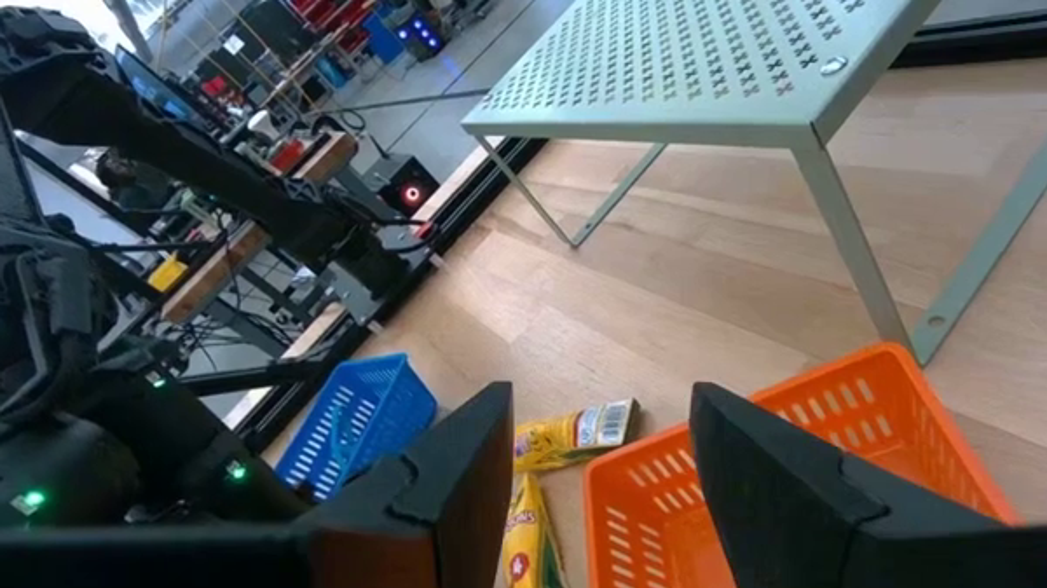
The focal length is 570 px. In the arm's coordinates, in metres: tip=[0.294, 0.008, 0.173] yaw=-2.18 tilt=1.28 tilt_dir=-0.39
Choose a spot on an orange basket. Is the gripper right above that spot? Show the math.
Orange basket: at (677, 545)
Spot straight below the gripper: below the image
Error right in the image ≈ -0.073 m
Error up in the image ≈ 0.066 m
Image right, in the arm's axes = (cos(yaw), sin(yaw)) = (cos(-2.18), sin(-2.18)) = (-0.572, -0.820)
Image up, in the arm's axes = (-sin(yaw), cos(yaw)) = (0.820, -0.572)
Move = error right * image right + error up * image up = -0.073 * (-0.572, -0.820) + 0.066 * (0.820, -0.572) = (0.096, 0.022) m
New position = tip + move = (0.294, 0.008) + (0.096, 0.022) = (0.390, 0.030) m
Length of the move = sqrt(0.096^2 + 0.022^2) = 0.098 m
Lined up (within 0.02 m)? 0.098 >= 0.02, so no
